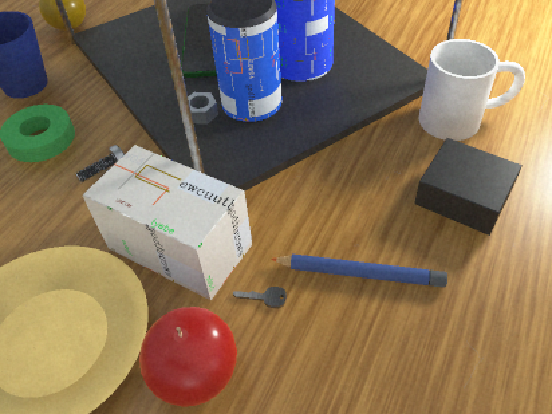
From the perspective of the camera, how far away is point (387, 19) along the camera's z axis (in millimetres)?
718

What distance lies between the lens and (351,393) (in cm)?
40.5

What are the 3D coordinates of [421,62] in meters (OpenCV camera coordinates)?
(0.177, -0.176, 0.655)

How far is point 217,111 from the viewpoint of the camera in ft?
1.939

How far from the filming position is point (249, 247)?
493 millimetres

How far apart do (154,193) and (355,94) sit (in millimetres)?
274

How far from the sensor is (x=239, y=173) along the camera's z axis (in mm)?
537

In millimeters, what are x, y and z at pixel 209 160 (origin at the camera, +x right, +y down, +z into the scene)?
(-67, -47, 551)

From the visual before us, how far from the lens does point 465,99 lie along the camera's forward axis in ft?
1.720

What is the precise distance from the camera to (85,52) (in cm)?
68.7

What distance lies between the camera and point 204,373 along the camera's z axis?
36.8 cm

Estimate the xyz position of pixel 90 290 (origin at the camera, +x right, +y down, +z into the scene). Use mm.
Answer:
(-156, 70, 468)

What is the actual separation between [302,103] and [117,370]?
335 mm

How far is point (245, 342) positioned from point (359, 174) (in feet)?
0.676

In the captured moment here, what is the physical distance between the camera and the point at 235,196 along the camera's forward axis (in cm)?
43.4
